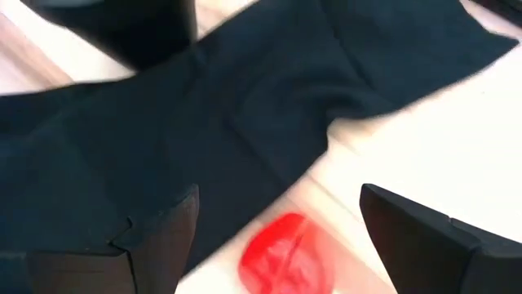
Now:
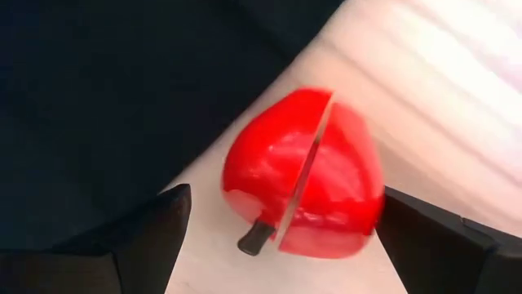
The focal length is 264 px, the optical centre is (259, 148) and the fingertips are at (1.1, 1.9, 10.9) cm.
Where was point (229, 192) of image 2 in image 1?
[242, 272]
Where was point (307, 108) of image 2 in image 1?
[291, 224]
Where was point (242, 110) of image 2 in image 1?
[253, 217]
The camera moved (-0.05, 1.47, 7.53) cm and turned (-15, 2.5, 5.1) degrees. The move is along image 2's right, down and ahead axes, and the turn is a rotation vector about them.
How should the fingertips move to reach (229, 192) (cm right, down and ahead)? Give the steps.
In image 1: (242, 272)
Lens distortion: small, but the parallax is too slight for a reliable depth
Estimated depth: about 9.4 cm
Right of the camera = (x - centre x) * depth / focal length = (229 - 259) * 9.4 / 264 = -1.1 cm
Down from the camera = (y - centre y) * depth / focal length = (192 - 148) * 9.4 / 264 = 1.6 cm
Offset = (right, down, depth) - fingertips = (-1.1, 1.6, 9.4) - (1.1, 1.9, 10.9) = (-2.2, -0.3, -1.5) cm
If I closed now, would that point be between the fingertips? maybe
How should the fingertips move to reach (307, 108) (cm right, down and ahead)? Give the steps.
In image 1: (291, 224)
Lens distortion: small
With the camera's turn undone = (291, 224) rotated by (15, -2.5, -5.1) degrees = (282, 150)
Shift in y = 150 - 108 = 42 px
Pixels from centre = 150 - 148 = 2 px
Depth = (focal length * move down - pixels from centre * move ahead) / shift = (264 * 1.47 - 2 * 7.53) / 42 = (388.08 - 15.06) / 42 = 373.02 / 42 = 8.9 cm
Right of the camera = (x - centre x) * depth / focal length = (307 - 259) * 8.9 / 264 = 1.6 cm
Down from the camera = (y - centre y) * depth / focal length = (108 - 148) * 8.9 / 264 = -1.3 cm
Offset = (right, down, depth) - fingertips = (1.6, -1.3, 8.9) - (1.1, 1.9, 10.9) = (0.5, -3.2, -2.0) cm
If I closed now, would that point be between the fingertips? no
